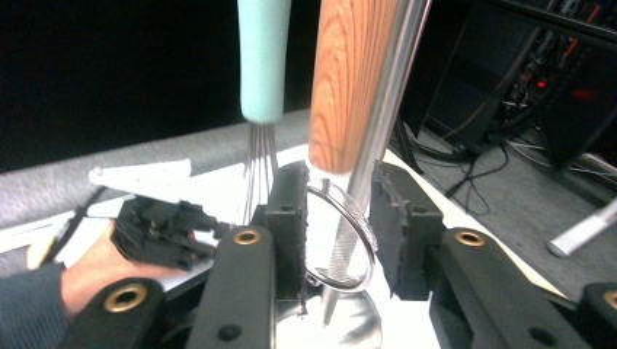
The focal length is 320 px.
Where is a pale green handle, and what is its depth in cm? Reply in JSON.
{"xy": [264, 25], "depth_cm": 13.6}
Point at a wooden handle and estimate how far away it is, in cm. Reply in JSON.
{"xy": [357, 21], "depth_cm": 13.6}
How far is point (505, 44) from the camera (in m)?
1.237
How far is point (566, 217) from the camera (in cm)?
140.8
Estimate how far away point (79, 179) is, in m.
1.245
